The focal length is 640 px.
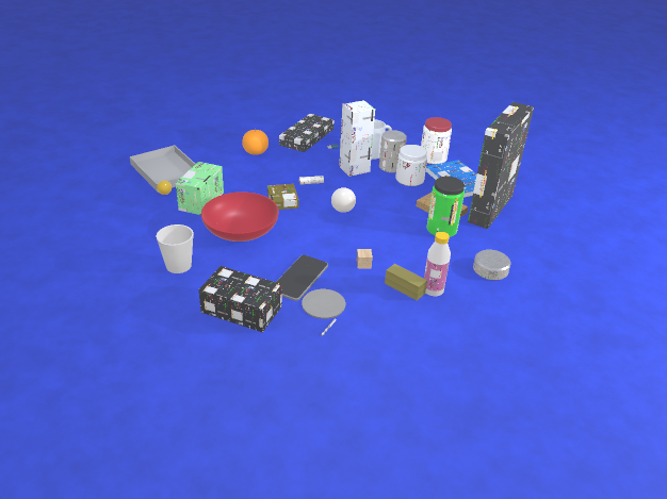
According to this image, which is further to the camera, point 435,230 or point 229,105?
point 229,105

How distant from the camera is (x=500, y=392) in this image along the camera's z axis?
1237 millimetres

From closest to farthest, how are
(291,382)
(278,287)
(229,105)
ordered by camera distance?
(291,382)
(278,287)
(229,105)

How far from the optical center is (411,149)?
1842mm

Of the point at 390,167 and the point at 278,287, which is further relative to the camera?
the point at 390,167

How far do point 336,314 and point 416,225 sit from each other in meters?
0.43

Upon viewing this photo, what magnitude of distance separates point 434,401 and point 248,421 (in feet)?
1.15

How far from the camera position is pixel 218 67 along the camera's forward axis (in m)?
2.58

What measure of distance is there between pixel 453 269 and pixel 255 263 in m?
0.48

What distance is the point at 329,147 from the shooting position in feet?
6.67

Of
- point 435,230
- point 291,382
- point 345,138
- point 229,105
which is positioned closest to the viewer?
point 291,382

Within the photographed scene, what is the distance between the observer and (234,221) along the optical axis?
1671 mm

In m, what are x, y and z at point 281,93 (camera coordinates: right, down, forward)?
(-0.194, -0.589, 2.395)

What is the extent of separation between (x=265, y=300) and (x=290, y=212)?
453 millimetres

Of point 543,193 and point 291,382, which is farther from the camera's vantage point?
point 543,193

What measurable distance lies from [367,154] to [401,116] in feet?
1.48

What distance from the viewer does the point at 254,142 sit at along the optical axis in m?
1.94

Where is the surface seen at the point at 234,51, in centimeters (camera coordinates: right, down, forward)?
(-42.5, -85.5, 274.5)

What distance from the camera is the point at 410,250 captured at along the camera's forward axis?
1.61 m

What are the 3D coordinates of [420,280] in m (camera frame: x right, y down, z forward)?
(0.197, 0.070, 1.445)

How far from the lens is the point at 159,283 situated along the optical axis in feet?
4.79

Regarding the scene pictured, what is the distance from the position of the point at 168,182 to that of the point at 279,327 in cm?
63.4

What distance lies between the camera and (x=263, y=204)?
1687mm
